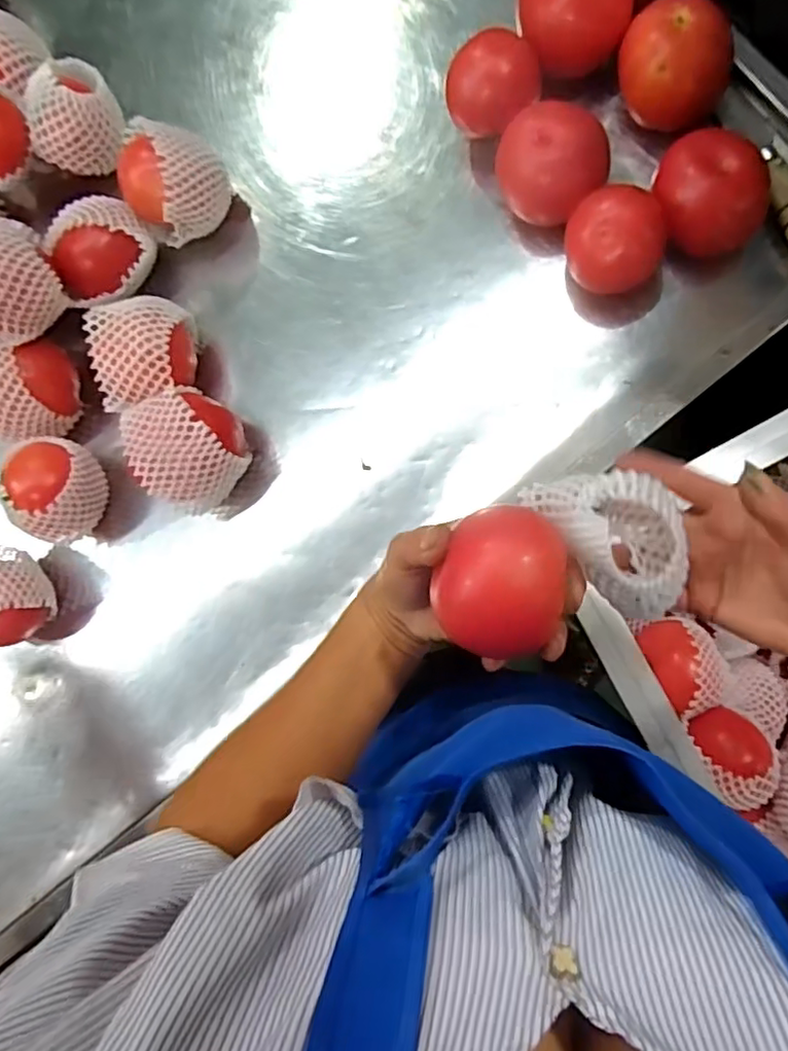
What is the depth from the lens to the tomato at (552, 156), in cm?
51.2
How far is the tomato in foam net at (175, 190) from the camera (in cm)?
54.2
